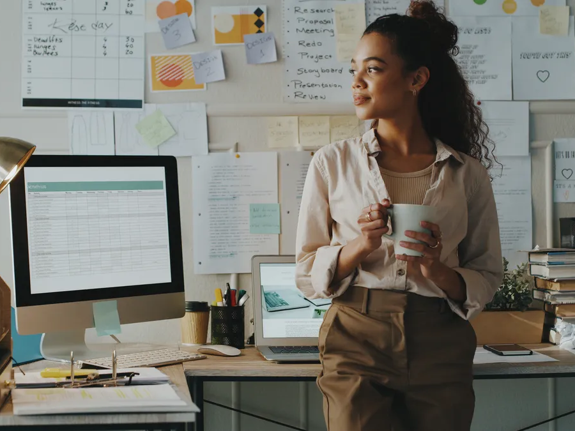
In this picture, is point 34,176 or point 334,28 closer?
point 34,176

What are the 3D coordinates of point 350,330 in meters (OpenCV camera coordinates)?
(0.13, 0.24, 1.41)

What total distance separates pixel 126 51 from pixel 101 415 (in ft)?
4.75

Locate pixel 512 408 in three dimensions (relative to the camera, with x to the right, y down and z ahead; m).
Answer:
(0.77, 0.66, 2.33)

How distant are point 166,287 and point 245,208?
0.53m

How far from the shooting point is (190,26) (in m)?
2.27

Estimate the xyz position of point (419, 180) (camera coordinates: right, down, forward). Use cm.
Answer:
(29, -8, 150)

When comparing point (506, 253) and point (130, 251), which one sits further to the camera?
point (506, 253)

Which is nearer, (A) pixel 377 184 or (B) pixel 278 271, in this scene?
(A) pixel 377 184

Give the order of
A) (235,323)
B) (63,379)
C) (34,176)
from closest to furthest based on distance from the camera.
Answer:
1. (63,379)
2. (34,176)
3. (235,323)

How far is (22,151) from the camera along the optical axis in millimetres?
1201

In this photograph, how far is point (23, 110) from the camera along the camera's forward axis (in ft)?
7.32

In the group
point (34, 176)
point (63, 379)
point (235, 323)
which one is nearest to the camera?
point (63, 379)

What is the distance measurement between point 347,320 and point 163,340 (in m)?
1.02

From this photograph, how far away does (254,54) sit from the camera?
2.28 metres

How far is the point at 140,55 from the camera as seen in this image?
2259 mm

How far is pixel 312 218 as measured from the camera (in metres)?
1.52

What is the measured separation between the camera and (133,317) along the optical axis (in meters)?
1.75

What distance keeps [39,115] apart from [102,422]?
1392mm

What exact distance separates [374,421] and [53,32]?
163 cm

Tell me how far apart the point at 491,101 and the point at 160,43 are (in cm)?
113

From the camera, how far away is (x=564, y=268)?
2.12 meters

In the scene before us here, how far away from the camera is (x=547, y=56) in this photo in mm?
2332
